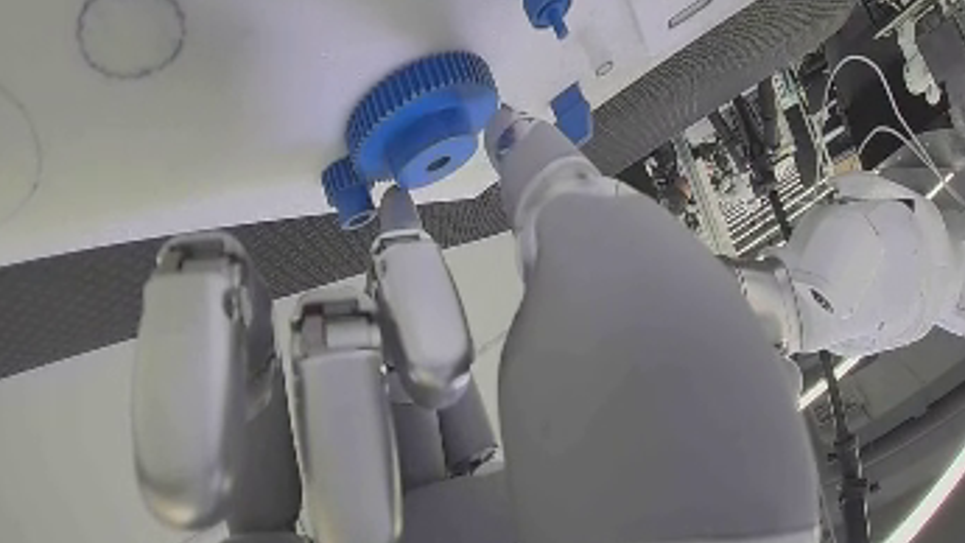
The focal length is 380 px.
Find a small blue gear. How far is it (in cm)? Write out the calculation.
Location: (423, 121)
Edges: (350, 159), (492, 87)
Size in pixels = √((492 - 350)² + (159 - 87)²) = 159 px
Physical size ≈ 5.4 cm
Depth = focal length · physical size / size in pixels = 380 · 5.4 / 159 = 12.9 cm
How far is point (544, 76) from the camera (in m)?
0.173
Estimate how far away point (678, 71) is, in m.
0.271
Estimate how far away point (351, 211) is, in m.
0.145
